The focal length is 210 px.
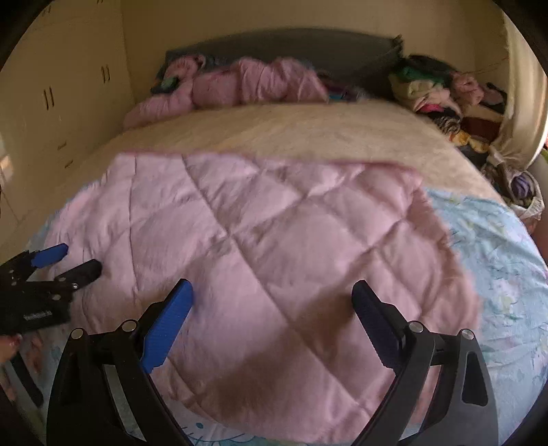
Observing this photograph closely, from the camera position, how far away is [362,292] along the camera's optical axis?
101mm

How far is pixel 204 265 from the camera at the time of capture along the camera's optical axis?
0.141 meters

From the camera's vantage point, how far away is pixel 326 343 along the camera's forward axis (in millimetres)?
105

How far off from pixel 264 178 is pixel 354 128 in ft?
1.912

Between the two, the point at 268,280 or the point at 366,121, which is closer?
the point at 268,280

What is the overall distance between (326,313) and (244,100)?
1.173 meters

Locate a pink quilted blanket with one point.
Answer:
(260, 233)

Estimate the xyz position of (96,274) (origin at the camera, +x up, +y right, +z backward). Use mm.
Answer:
(-44, -156, -134)

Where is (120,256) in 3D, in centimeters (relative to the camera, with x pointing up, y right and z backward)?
(-2.7, -13.1, -14.5)

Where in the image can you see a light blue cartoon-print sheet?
[496,260]

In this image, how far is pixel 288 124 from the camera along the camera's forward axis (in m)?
0.652

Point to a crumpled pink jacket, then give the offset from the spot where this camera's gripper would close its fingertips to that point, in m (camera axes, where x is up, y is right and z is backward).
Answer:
(239,85), offset (0.795, -0.181, -0.830)

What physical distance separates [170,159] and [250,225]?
18.6 cm

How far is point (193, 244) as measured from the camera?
15.2 centimetres

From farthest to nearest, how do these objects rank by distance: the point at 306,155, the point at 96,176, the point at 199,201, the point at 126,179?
1. the point at 96,176
2. the point at 306,155
3. the point at 126,179
4. the point at 199,201

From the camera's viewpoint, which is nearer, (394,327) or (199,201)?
(394,327)

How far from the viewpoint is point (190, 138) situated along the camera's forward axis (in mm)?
648

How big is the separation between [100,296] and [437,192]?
1.747ft

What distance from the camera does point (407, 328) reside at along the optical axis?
63mm

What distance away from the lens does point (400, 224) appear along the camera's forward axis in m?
0.164
